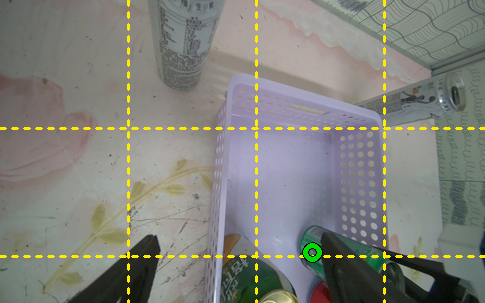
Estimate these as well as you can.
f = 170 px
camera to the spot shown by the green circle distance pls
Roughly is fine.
roughly 25 cm
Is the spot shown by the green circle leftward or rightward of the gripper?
right
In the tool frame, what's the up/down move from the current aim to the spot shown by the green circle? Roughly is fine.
down by 15 cm
